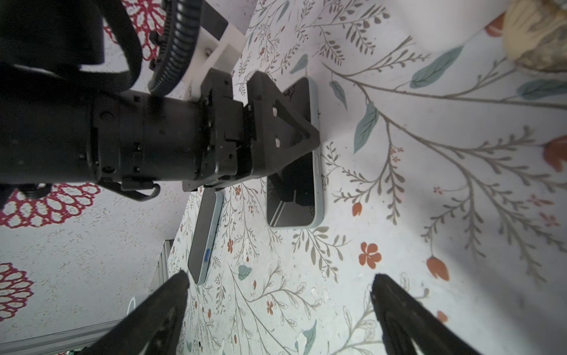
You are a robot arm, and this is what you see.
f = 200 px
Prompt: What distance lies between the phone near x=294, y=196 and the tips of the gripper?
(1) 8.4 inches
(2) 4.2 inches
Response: (2)

